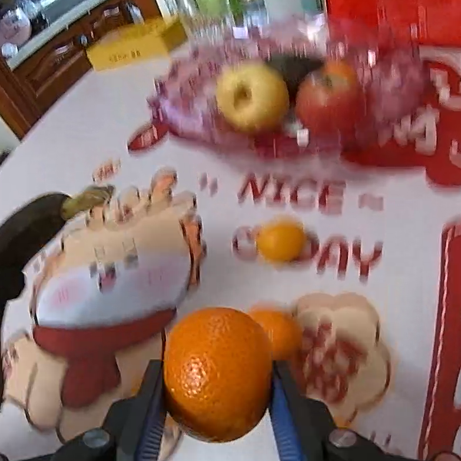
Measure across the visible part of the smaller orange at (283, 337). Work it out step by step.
True span ≈ 3.2 cm
Endpoints: (268, 308), (293, 356)
Apparent span = sqrt((293 - 268)^2 + (356 - 308)^2) = 54 px
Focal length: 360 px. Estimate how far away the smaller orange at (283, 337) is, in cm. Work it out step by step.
Depth = focal length * true span / apparent span = 360 * 3.2 / 54 = 21.3 cm
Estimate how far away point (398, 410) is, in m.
0.187
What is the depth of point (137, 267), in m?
0.304
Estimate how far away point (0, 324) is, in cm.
17.7
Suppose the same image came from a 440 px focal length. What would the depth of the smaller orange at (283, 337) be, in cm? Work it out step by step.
Depth = focal length * true span / apparent span = 440 * 3.2 / 54 = 26.1 cm
